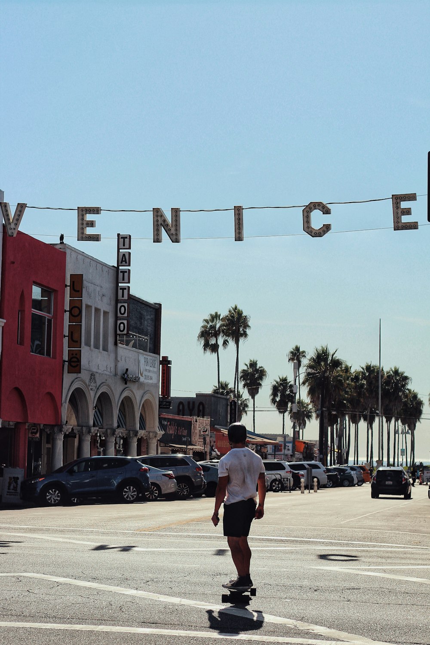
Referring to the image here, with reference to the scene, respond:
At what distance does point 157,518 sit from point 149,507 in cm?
559

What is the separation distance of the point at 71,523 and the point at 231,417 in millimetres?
44952

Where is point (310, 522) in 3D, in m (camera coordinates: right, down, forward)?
(2.29, 4.78, 20.62)

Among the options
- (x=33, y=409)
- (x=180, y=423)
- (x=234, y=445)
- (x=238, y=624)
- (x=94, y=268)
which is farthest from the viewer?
(x=180, y=423)

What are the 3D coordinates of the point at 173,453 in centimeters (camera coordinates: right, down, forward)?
(-291, 906, 5981)

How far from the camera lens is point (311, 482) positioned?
52.0 metres

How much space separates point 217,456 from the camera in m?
62.7

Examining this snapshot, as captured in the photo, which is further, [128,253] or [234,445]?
[128,253]

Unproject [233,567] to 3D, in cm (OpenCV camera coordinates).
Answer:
(24, 318, 1120)

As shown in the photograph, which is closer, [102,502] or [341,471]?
[102,502]

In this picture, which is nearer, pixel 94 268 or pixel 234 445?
pixel 234 445

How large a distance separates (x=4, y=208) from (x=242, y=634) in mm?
17705

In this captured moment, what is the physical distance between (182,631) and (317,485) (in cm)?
4335

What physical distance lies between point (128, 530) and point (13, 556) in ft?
17.4

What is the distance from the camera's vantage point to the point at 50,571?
34.1 feet

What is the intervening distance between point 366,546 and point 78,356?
2432 centimetres

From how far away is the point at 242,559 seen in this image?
27.6 ft

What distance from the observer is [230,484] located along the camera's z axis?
865cm

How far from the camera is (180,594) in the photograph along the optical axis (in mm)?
8773

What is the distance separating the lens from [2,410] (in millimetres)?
32156

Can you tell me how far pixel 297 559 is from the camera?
12.4 meters

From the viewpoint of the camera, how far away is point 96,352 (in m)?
40.8

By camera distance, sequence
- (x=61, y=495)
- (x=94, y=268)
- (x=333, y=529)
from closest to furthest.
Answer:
1. (x=333, y=529)
2. (x=61, y=495)
3. (x=94, y=268)
